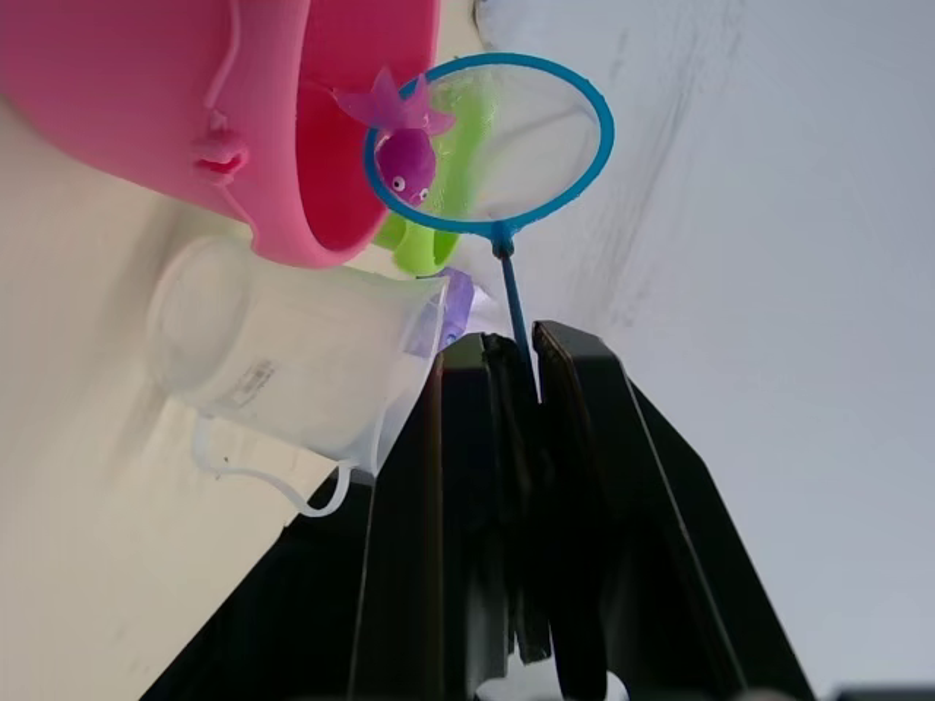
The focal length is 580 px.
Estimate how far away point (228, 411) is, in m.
0.264
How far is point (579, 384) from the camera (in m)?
0.068
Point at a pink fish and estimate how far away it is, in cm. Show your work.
Pixel: (406, 123)
Edges: (377, 77), (434, 175)
Apparent size = sqrt((434 - 377)**2 + (175 - 77)**2) = 113 px
True size ~ 3.3 cm
Depth = focal length * true size / apparent size = 580 * 3.3 / 113 = 16.9 cm
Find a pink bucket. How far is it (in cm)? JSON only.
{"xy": [199, 101], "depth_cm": 12.7}
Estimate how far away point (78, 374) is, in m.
0.230
